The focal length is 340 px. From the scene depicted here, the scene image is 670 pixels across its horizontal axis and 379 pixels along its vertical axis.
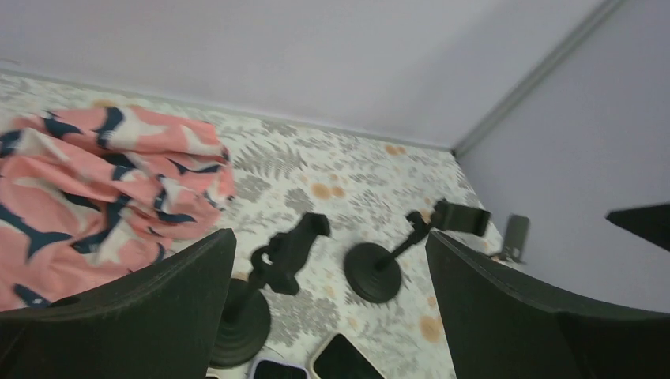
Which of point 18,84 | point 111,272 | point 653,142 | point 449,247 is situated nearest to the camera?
point 449,247

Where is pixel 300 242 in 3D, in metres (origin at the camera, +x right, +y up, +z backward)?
(-0.031, -0.043, -0.291)

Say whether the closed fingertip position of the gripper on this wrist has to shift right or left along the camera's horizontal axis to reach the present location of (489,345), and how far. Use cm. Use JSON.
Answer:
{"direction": "right", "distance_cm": 4.3}

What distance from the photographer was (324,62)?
2.199 feet

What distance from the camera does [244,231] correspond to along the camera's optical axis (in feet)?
1.739

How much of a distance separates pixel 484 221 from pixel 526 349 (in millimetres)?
395

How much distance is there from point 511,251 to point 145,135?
2.258 ft

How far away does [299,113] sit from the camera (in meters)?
0.757

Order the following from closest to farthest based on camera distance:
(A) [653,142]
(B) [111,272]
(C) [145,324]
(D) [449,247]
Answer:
(C) [145,324]
(D) [449,247]
(B) [111,272]
(A) [653,142]

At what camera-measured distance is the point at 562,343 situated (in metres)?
0.061

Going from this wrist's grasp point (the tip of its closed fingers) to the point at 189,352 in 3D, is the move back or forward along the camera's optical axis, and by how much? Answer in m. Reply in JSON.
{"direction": "back", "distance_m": 0.047}

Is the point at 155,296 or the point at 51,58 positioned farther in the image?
the point at 51,58

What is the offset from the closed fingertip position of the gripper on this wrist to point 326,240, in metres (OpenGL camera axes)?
(-0.015, -0.064, -0.445)

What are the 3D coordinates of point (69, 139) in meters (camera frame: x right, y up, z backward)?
(-0.328, 0.066, -0.411)

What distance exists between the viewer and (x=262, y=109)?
713 millimetres

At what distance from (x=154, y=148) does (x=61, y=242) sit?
153 mm

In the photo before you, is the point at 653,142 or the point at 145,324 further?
the point at 653,142

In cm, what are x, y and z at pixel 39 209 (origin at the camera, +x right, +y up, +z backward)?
(-30.4, -1.7, -34.4)

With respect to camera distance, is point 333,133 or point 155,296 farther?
point 333,133

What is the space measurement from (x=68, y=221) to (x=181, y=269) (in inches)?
14.55

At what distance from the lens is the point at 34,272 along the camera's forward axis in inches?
12.89

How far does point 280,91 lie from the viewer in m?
0.692

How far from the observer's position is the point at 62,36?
19.68 inches

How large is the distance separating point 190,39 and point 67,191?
316mm

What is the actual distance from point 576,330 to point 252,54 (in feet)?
2.123

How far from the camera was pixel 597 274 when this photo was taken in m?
0.757

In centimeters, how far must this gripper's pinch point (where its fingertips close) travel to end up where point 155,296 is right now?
7.9
